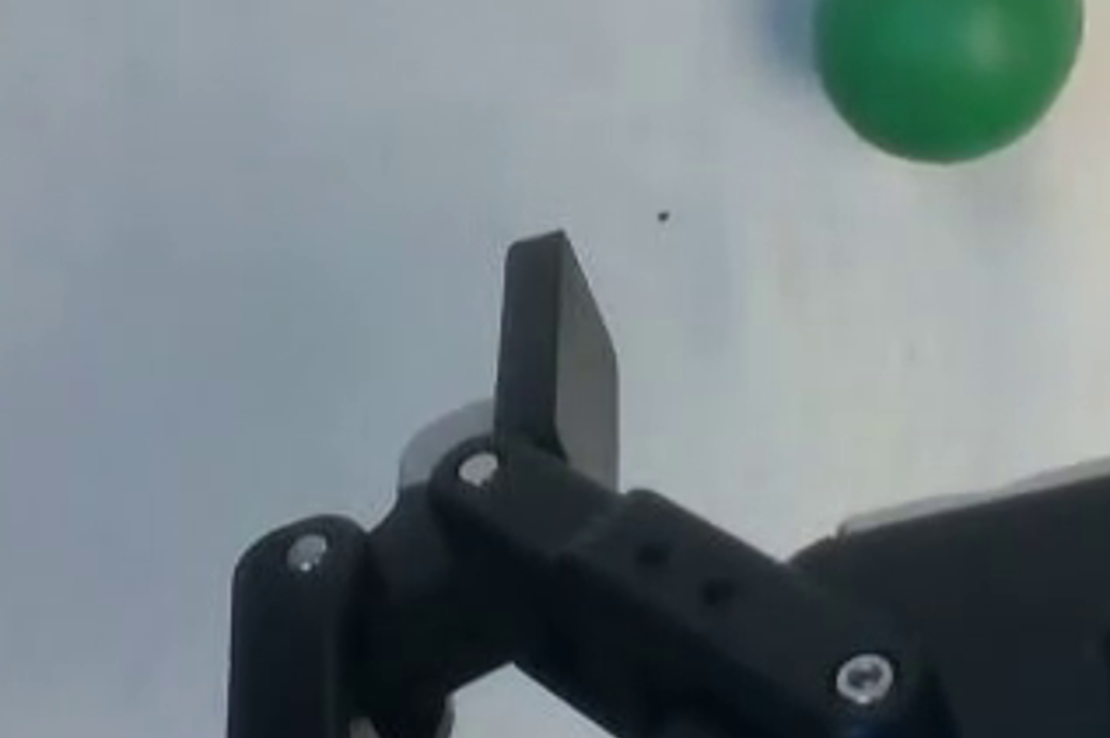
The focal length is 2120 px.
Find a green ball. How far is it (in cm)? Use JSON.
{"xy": [950, 15], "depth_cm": 32.3}
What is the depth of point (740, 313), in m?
0.406
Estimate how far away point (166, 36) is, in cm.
37.2
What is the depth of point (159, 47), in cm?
37.3
